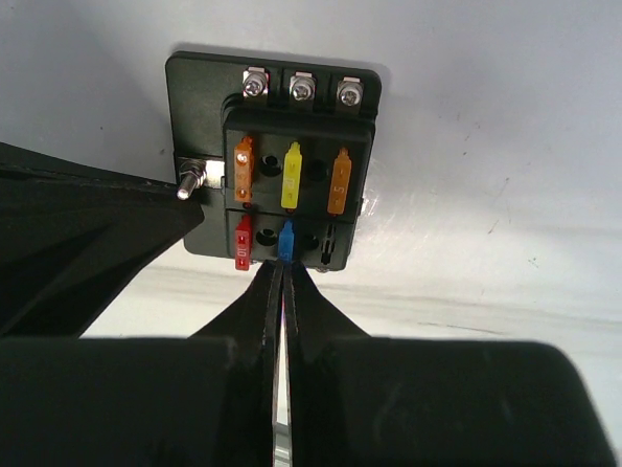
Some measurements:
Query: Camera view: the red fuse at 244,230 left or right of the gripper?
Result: Left.
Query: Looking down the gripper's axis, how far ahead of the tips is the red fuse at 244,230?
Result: 0.5 centimeters.
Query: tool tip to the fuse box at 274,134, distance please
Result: 5.0 centimeters.
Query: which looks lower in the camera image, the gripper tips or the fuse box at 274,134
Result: The gripper tips.
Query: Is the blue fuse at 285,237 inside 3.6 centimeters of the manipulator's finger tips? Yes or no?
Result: Yes.
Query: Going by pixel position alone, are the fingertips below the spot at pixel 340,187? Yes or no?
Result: Yes.
